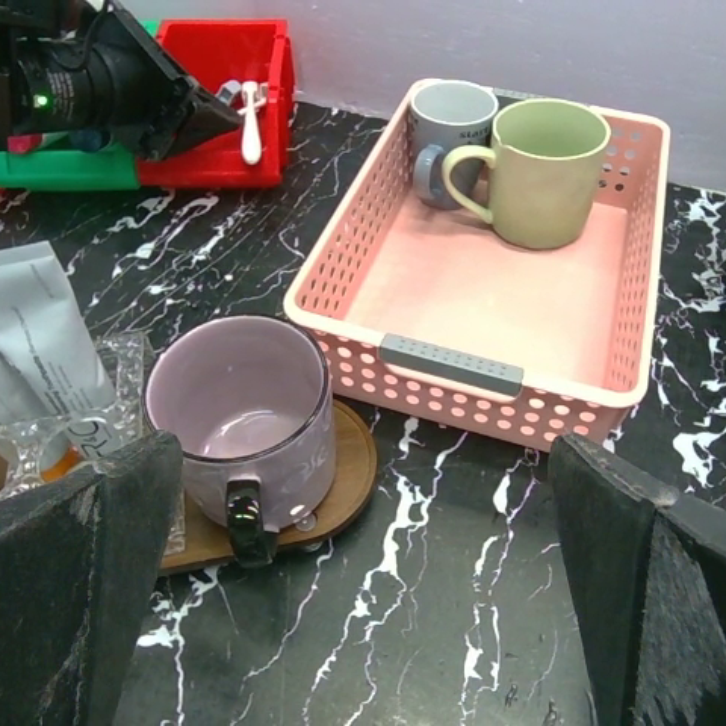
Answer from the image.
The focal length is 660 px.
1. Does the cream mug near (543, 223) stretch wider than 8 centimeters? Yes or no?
Yes.
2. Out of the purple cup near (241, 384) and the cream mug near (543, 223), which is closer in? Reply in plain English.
Depth-wise, of the purple cup near (241, 384) and the cream mug near (543, 223), the nearer is the purple cup.
